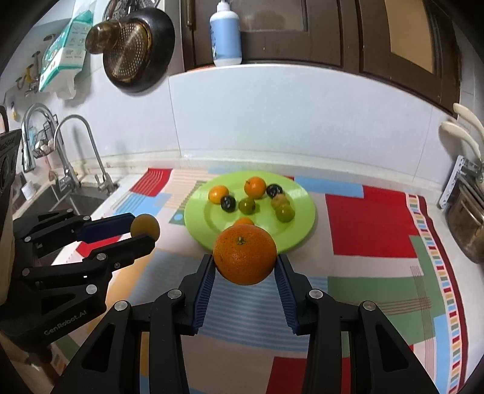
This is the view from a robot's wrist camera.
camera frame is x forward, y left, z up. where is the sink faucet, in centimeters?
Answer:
(41.5, 39.3, 7.9)
